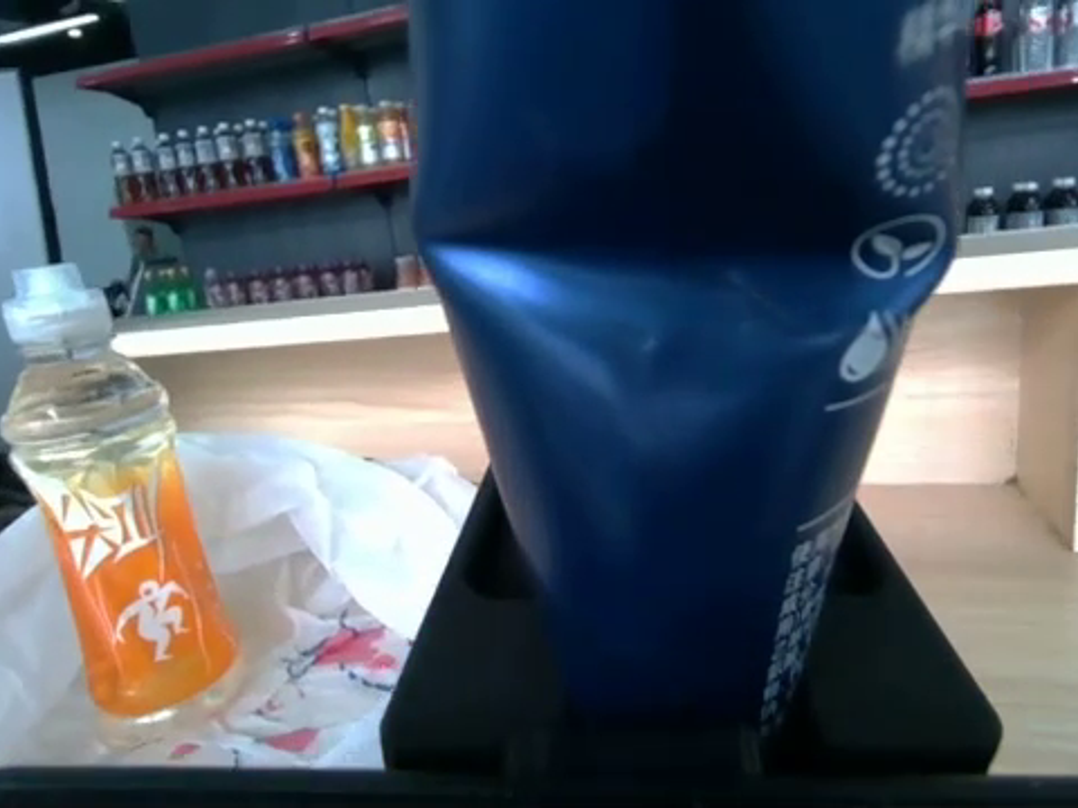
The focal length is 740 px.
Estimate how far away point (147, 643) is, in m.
0.357
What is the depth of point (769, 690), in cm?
6.9
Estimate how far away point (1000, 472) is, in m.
0.520
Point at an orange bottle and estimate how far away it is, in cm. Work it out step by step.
Position in the image: (86, 425)
Edges: (35, 270), (189, 723)
Size in the image = sqrt((189 - 35)^2 + (723 - 270)^2) = 478 px
Real size: about 22.9 cm
Depth = focal length * real size / size in the image = 740 * 22.9 / 478 = 35.5 cm
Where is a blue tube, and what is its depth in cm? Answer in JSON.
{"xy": [683, 214], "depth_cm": 4.9}
